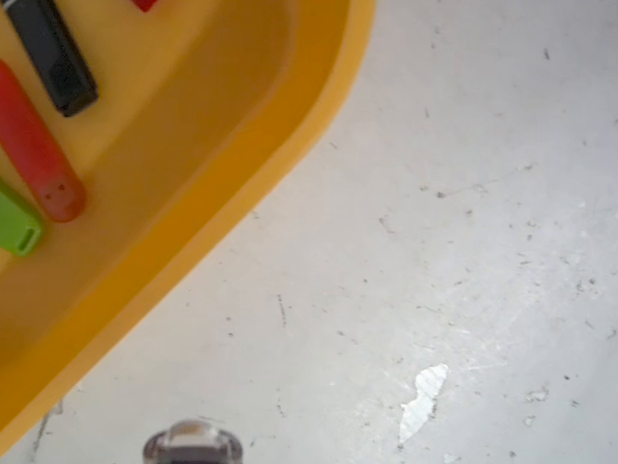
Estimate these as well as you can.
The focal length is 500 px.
Query: please estimate depth for the spot at (604, 170)
Report lengths in inches. Round it.
Result: About 7 inches
Query: For this image, is the spot at (578, 217) less than 20 inches away from the camera? Return a boolean.
Result: True
Query: Camera-to-spot at (570, 351) range? Report lengths in inches. Round it.
Result: About 8 inches
Query: what depth is the spot at (5, 169) at
Report lengths in inches. Round it.
Result: About 7 inches
Query: I want to know how far the spot at (5, 169) is from the spot at (578, 217). Report lengths in inches. Round it.
Result: About 8 inches
Query: Find the real distance, not the image one, between the spot at (604, 170) and the spot at (488, 319). Report lengths in inches. Round it.
Result: About 2 inches
Query: Could you estimate how far the spot at (617, 314) is from the camera? Report lengths in inches. Round it.
Result: About 8 inches
